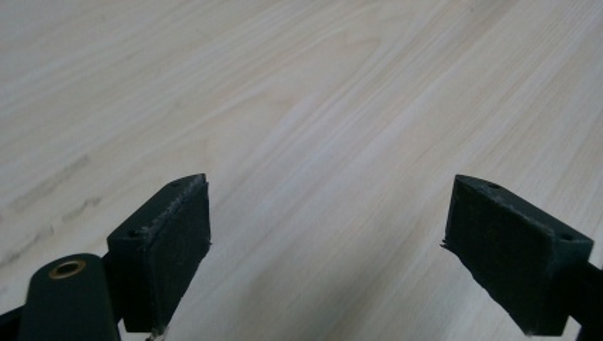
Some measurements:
The point at (x=472, y=216) is at a depth of nine centimetres.
The point at (x=586, y=134) lies at roughly seventeen centimetres from the camera.
Seen from the camera, the point at (x=576, y=127) lies at a depth of seventeen centimetres.
The camera's distance to the point at (x=242, y=111) comes out to eighteen centimetres.
The actual distance between the point at (x=181, y=228) and the point at (x=472, y=216) is close to eight centimetres.
